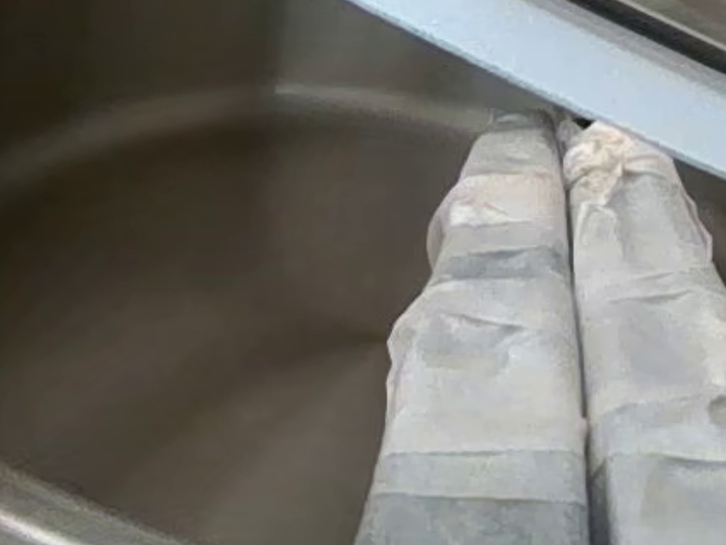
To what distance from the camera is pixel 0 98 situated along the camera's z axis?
1.242 ft

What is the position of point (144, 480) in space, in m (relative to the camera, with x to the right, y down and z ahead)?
(-0.061, 0.059, 0.326)

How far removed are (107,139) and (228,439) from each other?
0.439 ft

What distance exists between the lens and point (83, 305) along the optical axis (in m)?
0.372

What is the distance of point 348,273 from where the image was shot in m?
0.401

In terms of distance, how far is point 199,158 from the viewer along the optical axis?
0.424 meters

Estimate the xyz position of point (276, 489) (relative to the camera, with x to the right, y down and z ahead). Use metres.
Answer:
(-0.024, 0.062, 0.329)

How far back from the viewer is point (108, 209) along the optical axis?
39.9 cm

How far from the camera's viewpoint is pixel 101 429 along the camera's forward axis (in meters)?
0.339

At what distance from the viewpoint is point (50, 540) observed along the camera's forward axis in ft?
0.562

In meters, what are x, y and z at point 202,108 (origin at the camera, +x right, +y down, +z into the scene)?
(-0.061, -0.064, 0.433)

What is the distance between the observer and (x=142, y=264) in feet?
1.275

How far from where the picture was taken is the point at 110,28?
1.319 ft
